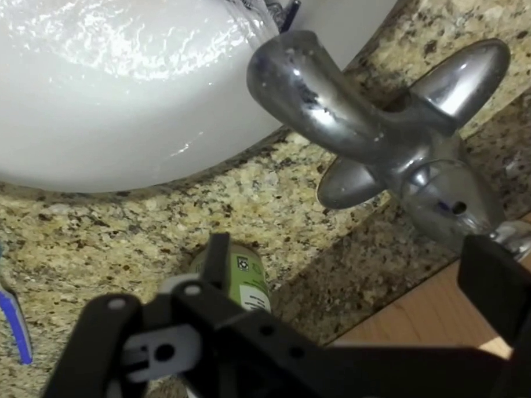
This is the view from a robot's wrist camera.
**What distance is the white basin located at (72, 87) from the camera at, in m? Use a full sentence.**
The white basin located at (72, 87) sits 0.359 metres from the camera.

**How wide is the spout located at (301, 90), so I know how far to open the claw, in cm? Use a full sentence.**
In reality, the spout located at (301, 90) is 3.3 centimetres wide.

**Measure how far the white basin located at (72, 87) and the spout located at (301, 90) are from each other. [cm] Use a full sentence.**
The straight-line distance between the white basin located at (72, 87) and the spout located at (301, 90) is 25.1 centimetres.

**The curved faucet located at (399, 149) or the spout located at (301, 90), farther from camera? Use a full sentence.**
Of the curved faucet located at (399, 149) and the spout located at (301, 90), the one with the larger depth is the curved faucet.

